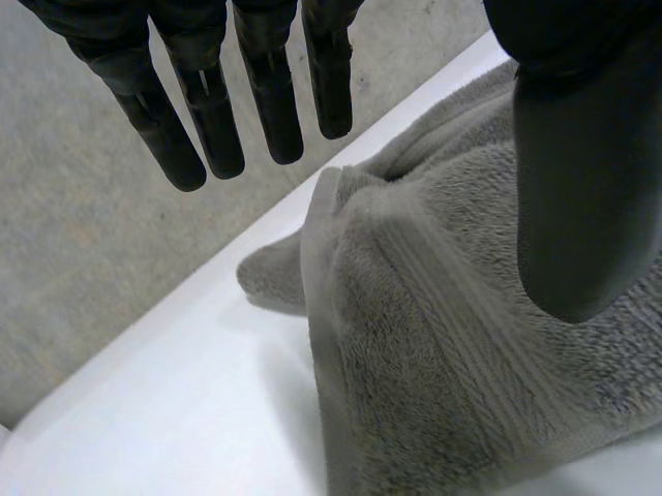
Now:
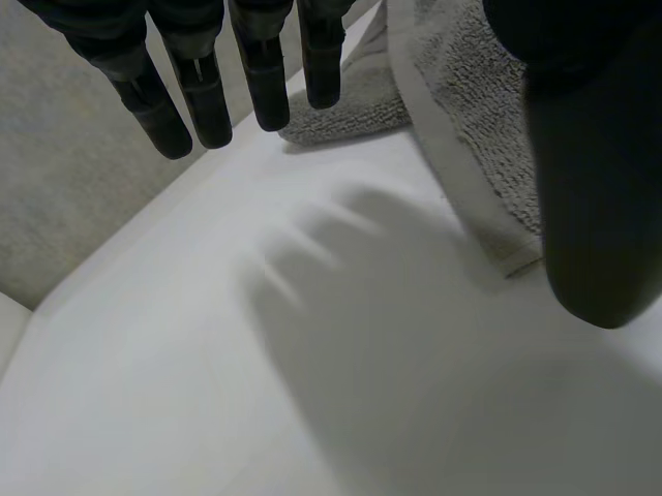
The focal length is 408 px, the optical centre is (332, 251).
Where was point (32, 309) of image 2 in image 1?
[11, 428]
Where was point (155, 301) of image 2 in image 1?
[118, 450]
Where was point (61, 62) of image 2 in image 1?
[69, 199]
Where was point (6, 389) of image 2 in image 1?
out of view
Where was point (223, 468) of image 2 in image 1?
out of view
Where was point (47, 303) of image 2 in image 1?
[26, 423]
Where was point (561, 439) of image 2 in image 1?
out of view
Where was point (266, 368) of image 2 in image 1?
out of view
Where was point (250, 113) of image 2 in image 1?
[238, 235]
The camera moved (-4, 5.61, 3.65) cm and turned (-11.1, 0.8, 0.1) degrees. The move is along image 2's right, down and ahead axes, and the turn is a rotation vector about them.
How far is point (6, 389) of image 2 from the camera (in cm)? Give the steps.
In image 1: out of view, so can't triangulate
Depth ~ 38.3 cm
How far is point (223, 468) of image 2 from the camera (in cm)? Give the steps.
In image 1: out of view, so can't triangulate
Depth ~ 15.1 cm
